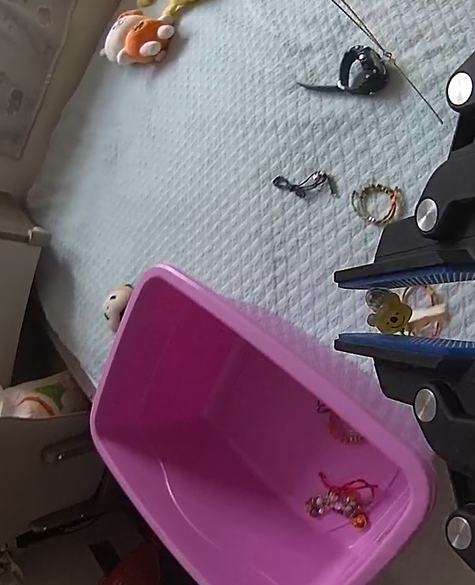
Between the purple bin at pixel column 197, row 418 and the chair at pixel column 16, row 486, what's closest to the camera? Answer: The purple bin
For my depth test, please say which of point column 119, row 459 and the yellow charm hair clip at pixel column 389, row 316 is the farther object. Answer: Point column 119, row 459
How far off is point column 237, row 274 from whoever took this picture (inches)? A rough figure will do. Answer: 23 inches
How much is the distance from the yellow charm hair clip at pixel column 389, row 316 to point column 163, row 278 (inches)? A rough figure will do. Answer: 13 inches
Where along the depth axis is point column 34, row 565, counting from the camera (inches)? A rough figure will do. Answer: 40 inches
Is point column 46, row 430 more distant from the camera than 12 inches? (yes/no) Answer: Yes
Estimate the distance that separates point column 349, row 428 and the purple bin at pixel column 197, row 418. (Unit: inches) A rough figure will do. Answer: 9 inches
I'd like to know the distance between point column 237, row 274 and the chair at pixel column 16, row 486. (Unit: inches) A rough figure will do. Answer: 25 inches
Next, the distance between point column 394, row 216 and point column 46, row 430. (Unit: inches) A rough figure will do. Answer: 29 inches
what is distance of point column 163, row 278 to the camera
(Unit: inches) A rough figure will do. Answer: 17 inches
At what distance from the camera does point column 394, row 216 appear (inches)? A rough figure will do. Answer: 18 inches
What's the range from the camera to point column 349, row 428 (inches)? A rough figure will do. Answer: 18 inches
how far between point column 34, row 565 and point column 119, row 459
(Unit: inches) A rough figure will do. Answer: 40 inches
